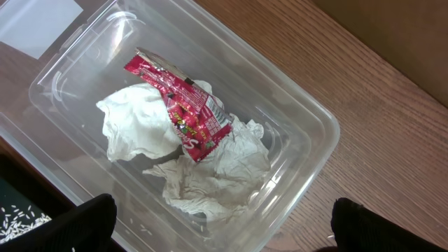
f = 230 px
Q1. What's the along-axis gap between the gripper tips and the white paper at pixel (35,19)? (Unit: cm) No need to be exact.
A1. 20 cm from the fingertips.

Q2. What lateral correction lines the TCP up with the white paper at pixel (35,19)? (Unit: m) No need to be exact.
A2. My estimate is 0.20 m to the left.

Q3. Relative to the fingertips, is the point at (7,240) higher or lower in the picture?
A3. The point at (7,240) is lower in the picture.

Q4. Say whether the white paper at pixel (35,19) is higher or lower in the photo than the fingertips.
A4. In the photo, the white paper at pixel (35,19) appears higher than the fingertips.

